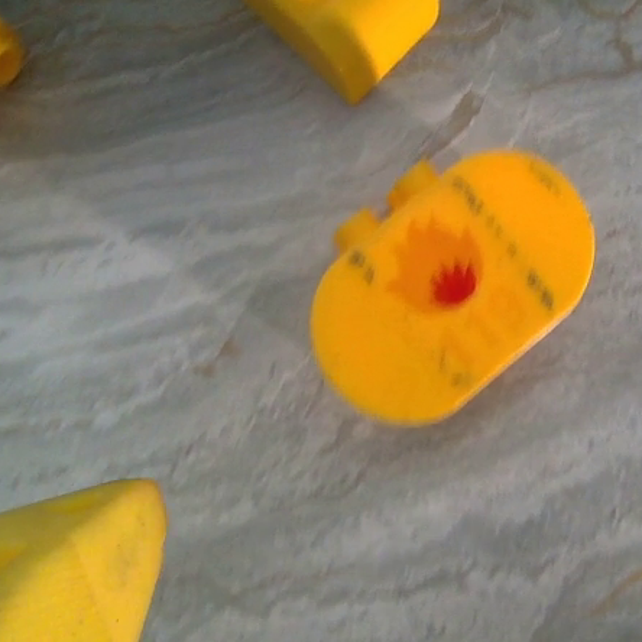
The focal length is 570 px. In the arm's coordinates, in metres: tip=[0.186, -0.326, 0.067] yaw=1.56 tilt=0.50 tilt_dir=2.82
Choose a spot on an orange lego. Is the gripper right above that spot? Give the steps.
Orange lego: pixel (437, 294)
Going straight down, the gripper lands at: (379, 440)
Gap right in the image ≈ 0.008 m
Gap up in the image ≈ 0.035 m
Image right, in the arm's axes = (cos(yaw), sin(yaw)) = (cos(1.56), sin(1.56)) = (0.011, 1.000)
Image up, in the arm's axes = (-sin(yaw), cos(yaw)) = (-1.000, 0.011)
Move = gap right × image right + gap up × image up = 0.008 × (0.011, 1.000) + 0.035 × (-1.000, 0.011) = (-0.035, 0.008) m
Goal = tip + move = (0.186, -0.326) + (-0.035, 0.008) = (0.151, -0.318) m
Length of the move = √((-0.035)² + 0.008²) = 0.036 m
Lined up (within 0.02 m)? 0.036 ≥ 0.02, so no
